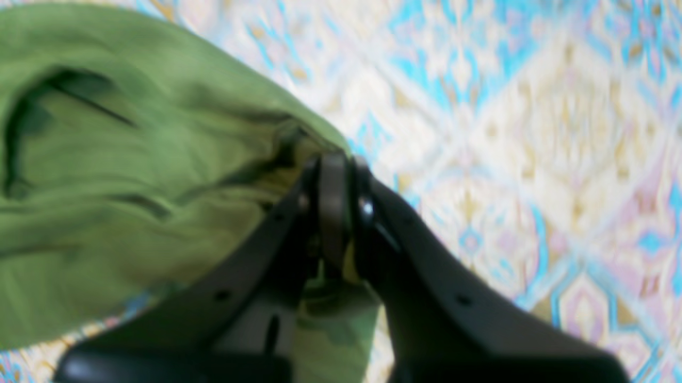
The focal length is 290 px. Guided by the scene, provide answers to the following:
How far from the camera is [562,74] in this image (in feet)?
0.60

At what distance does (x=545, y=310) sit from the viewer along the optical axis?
0.559ft

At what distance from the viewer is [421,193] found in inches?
7.31

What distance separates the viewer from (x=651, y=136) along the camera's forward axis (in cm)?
17.4

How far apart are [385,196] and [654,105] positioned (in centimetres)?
20.3

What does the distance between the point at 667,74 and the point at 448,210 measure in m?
0.16

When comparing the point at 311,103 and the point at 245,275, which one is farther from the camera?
the point at 311,103

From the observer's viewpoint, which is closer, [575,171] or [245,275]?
[245,275]

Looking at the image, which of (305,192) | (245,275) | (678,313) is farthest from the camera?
(678,313)

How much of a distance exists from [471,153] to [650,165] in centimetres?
10.4

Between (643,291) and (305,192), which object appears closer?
(305,192)

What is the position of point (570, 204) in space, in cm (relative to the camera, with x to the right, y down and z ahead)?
(13.9, 0.7, 17.5)

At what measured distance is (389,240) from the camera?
0.08 m

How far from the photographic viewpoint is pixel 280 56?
0.21m

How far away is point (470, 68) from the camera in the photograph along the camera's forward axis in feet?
0.62

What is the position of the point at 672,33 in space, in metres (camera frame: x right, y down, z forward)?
(0.209, -0.100, 0.178)

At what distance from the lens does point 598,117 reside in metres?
0.18

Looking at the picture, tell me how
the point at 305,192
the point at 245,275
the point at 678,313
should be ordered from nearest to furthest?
the point at 245,275, the point at 305,192, the point at 678,313

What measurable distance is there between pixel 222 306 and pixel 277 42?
0.657ft

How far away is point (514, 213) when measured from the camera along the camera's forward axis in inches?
7.01

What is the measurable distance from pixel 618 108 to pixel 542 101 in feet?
0.15

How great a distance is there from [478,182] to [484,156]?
17 mm

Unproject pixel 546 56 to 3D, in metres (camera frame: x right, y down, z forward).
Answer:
(0.132, -0.087, 0.185)
